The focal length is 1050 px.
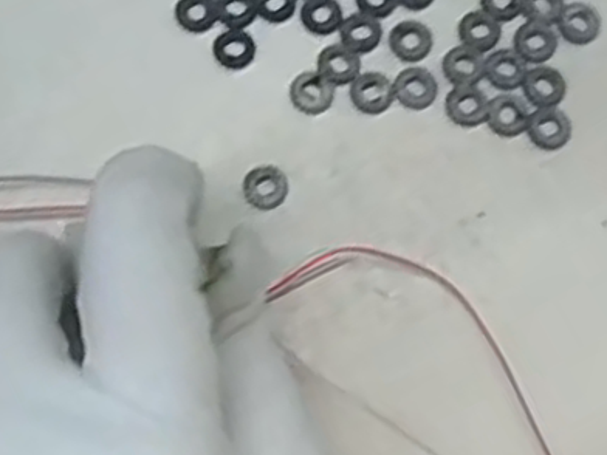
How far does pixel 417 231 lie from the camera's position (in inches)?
10.00

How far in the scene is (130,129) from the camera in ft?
0.833

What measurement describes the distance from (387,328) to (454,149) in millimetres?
48

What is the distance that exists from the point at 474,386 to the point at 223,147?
0.082 meters

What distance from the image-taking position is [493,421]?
0.807 feet

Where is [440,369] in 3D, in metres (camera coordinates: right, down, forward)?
(0.032, 0.033, 0.248)

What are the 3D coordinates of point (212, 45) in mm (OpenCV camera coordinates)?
(-23, -46, 261)

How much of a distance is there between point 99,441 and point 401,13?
13.6 cm

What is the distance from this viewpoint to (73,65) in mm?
257

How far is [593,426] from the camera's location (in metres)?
0.247

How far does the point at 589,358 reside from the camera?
0.820 ft

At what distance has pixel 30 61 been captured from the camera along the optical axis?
0.843 feet

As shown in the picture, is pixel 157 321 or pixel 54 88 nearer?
pixel 157 321

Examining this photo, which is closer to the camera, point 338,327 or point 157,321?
point 157,321

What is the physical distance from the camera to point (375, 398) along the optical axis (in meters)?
0.246

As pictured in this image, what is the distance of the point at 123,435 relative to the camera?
185 mm

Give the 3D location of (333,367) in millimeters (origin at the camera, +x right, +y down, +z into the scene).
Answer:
(7, 33, 247)

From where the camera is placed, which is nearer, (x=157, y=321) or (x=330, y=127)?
(x=157, y=321)

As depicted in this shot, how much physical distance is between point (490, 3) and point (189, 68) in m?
0.078

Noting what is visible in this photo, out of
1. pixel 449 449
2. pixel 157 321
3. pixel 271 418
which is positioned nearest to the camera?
pixel 157 321

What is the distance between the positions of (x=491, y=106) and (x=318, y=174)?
4.6 centimetres

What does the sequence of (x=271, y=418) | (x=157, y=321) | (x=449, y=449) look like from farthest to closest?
(x=449, y=449), (x=271, y=418), (x=157, y=321)

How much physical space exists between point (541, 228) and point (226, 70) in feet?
0.282
